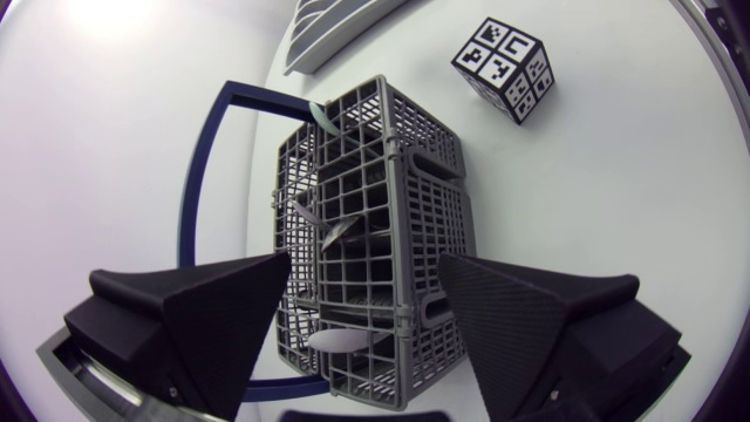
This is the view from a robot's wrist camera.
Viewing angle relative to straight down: 43 deg
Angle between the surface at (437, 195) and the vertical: 1 deg
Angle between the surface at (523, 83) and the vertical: 1 deg
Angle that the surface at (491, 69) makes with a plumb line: 90 deg
